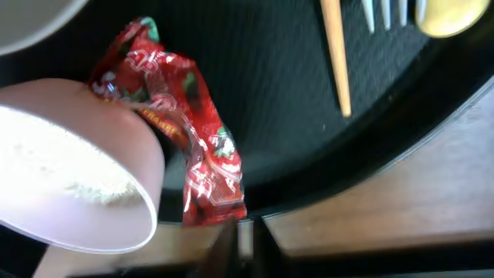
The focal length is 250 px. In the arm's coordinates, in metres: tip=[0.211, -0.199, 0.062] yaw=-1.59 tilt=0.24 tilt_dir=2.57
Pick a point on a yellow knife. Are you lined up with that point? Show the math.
Yellow knife: at (446, 15)
Spot straight below the gripper: (260, 126)
Error right in the image ≈ 0.068 m
Error up in the image ≈ 0.064 m
Image right, in the arm's axes = (cos(yaw), sin(yaw)) = (cos(-1.59), sin(-1.59)) = (-0.019, -1.000)
Image up, in the arm's axes = (-sin(yaw), cos(yaw)) = (1.000, -0.019)
Move = error right × image right + error up × image up = 0.068 × (-0.019, -1.000) + 0.064 × (1.000, -0.019) = (0.063, -0.069) m
New position = tip + move = (0.211, -0.199) + (0.063, -0.069) = (0.274, -0.268) m
Length of the move = √(0.063² + (-0.069)²) = 0.093 m
Lined up (within 0.02 m)? 0.093 ≥ 0.02, so no
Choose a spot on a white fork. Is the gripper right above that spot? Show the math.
White fork: at (384, 11)
Spot straight below the gripper: (260, 126)
Error right in the image ≈ 0.049 m
Error up in the image ≈ 0.064 m
Image right, in the arm's axes = (cos(yaw), sin(yaw)) = (cos(-1.59), sin(-1.59)) = (-0.019, -1.000)
Image up, in the arm's axes = (-sin(yaw), cos(yaw)) = (1.000, -0.019)
Move = error right × image right + error up × image up = 0.049 × (-0.019, -1.000) + 0.064 × (1.000, -0.019) = (0.063, -0.050) m
New position = tip + move = (0.211, -0.199) + (0.063, -0.050) = (0.274, -0.249) m
Length of the move = √(0.063² + (-0.050)²) = 0.080 m
Lined up (within 0.02 m)? 0.080 ≥ 0.02, so no
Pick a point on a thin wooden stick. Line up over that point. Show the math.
Thin wooden stick: at (335, 53)
Spot straight below the gripper: (260, 126)
Error right in the image ≈ 0.033 m
Error up in the image ≈ 0.046 m
Image right, in the arm's axes = (cos(yaw), sin(yaw)) = (cos(-1.59), sin(-1.59)) = (-0.019, -1.000)
Image up, in the arm's axes = (-sin(yaw), cos(yaw)) = (1.000, -0.019)
Move = error right × image right + error up × image up = 0.033 × (-0.019, -1.000) + 0.046 × (1.000, -0.019) = (0.045, -0.034) m
New position = tip + move = (0.211, -0.199) + (0.045, -0.034) = (0.256, -0.233) m
Length of the move = √(0.045² + (-0.034)²) = 0.056 m
Lined up already (within 0.02 m)? 0.056 ≥ 0.02, so no
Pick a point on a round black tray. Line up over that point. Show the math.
Round black tray: at (309, 132)
Spot straight below the gripper: (260, 126)
Error right in the image ≈ 0.029 m
Error up in the image ≈ -0.002 m
Image right, in the arm's axes = (cos(yaw), sin(yaw)) = (cos(-1.59), sin(-1.59)) = (-0.019, -1.000)
Image up, in the arm's axes = (-sin(yaw), cos(yaw)) = (1.000, -0.019)
Move = error right × image right + error up × image up = 0.029 × (-0.019, -1.000) + (-0.002) × (1.000, -0.019) = (-0.003, -0.029) m
New position = tip + move = (0.211, -0.199) + (-0.003, -0.029) = (0.208, -0.228) m
Length of the move = √((-0.003)² + (-0.029)²) = 0.029 m
Lined up already (within 0.02 m)? 0.029 ≥ 0.02, so no
